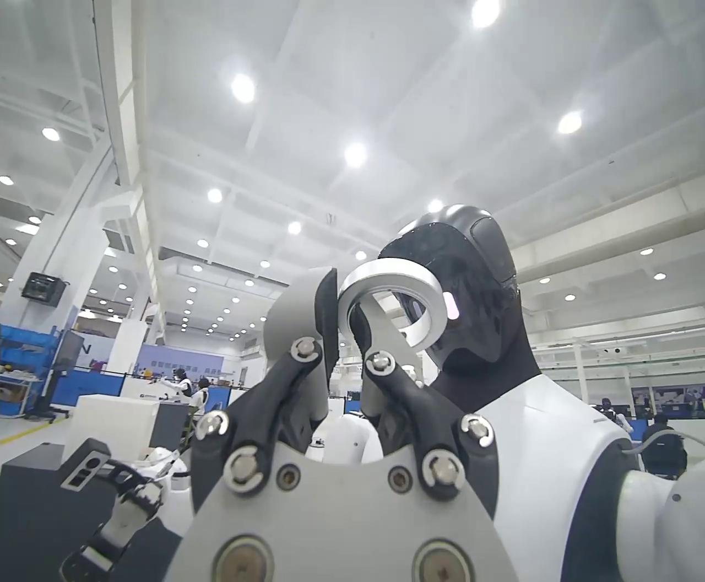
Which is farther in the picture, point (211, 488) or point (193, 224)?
point (193, 224)

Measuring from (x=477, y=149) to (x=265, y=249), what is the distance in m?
4.88

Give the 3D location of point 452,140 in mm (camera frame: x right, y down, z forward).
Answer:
(1502, -2119, 3544)

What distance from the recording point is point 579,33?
7.230 ft

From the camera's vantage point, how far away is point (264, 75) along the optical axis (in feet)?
10.78

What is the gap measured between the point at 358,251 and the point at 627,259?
478.5cm

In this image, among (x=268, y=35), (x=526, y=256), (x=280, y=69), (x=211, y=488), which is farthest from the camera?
(x=526, y=256)

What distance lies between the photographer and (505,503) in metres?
0.20

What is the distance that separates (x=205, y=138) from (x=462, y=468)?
17.854 ft

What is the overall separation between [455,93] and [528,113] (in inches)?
36.69

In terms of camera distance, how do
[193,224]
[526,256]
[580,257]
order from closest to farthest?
1. [580,257]
2. [526,256]
3. [193,224]

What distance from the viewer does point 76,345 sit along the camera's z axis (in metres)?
4.84

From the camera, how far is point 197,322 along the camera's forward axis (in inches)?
312.05

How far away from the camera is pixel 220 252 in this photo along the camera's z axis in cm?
683.3

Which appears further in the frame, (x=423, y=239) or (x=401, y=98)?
(x=401, y=98)

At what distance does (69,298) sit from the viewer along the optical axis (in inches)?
177.66

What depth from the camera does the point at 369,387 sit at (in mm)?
89

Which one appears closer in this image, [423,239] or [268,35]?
[423,239]

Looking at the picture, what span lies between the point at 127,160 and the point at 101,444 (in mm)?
5607

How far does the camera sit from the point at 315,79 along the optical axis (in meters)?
3.24

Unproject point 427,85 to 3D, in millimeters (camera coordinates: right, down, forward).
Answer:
(1001, -2491, 3032)

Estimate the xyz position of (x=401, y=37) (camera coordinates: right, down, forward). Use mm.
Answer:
(638, -2803, 2713)

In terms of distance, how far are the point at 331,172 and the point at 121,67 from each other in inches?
123.75
